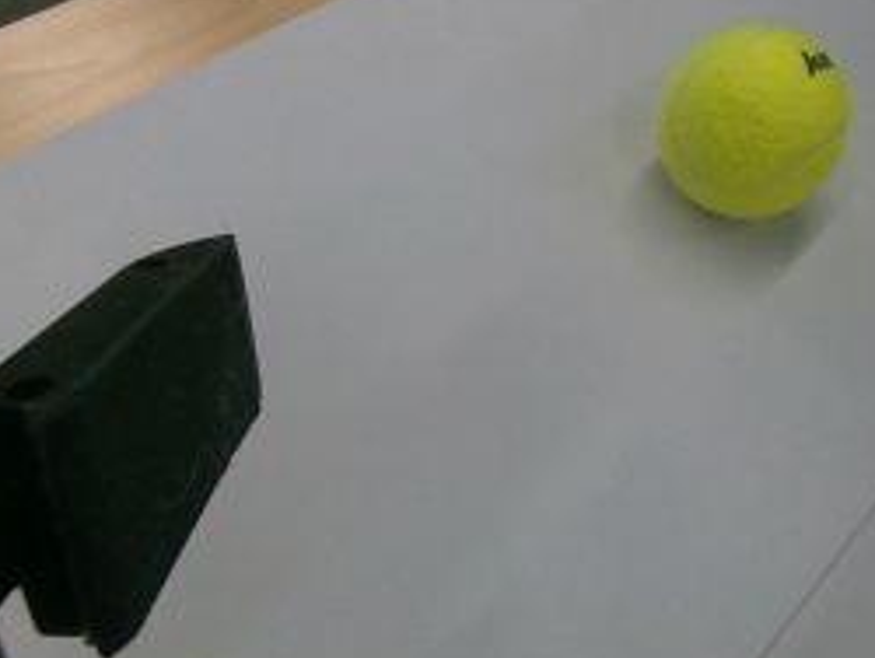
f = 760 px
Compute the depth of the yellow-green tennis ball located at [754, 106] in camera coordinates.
24.3 cm
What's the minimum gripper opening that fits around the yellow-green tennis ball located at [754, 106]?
6.1 cm
